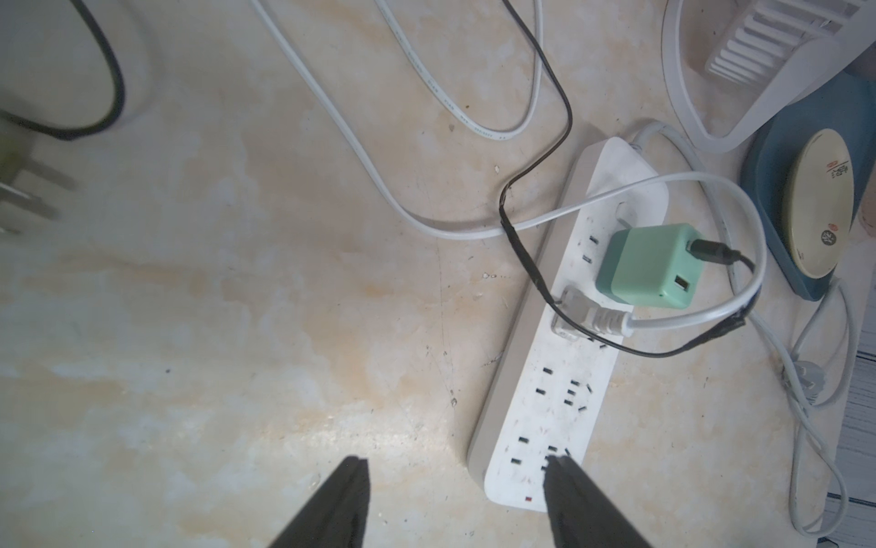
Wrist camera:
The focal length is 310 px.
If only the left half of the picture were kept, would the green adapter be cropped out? yes
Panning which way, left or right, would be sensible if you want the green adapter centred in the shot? right
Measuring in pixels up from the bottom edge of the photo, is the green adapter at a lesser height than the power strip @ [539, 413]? no
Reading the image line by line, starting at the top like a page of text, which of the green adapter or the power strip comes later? the power strip
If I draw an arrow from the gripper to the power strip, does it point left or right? right
